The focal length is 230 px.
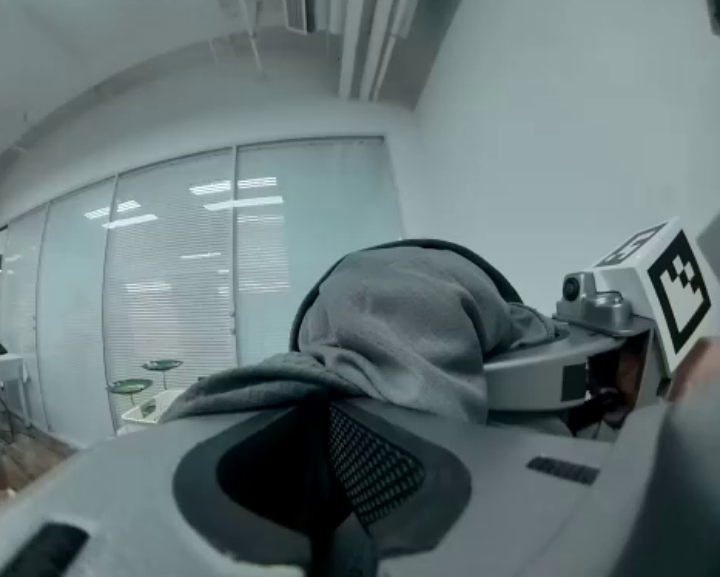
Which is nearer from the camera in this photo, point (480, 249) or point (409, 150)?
point (480, 249)

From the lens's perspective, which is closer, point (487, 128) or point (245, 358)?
point (487, 128)

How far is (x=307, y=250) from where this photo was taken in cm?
137.2

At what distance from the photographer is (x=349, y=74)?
1.299 metres

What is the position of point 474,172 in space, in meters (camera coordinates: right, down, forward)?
(0.630, -0.611, 1.145)

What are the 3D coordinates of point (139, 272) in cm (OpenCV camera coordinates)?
(-149.7, -10.3, 115.5)

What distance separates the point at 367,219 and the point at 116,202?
1966 millimetres

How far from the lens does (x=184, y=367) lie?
1.169 m

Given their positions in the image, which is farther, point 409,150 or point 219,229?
point 409,150

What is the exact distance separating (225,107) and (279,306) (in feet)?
5.410

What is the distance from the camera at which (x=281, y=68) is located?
143.2 centimetres

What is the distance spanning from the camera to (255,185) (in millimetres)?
1351

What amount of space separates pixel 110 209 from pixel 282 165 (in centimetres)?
146.5

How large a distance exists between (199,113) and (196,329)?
1.718m

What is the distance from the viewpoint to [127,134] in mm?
1169

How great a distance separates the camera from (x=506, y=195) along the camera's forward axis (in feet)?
3.179

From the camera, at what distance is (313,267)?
4.491 ft

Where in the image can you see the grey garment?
(413, 327)
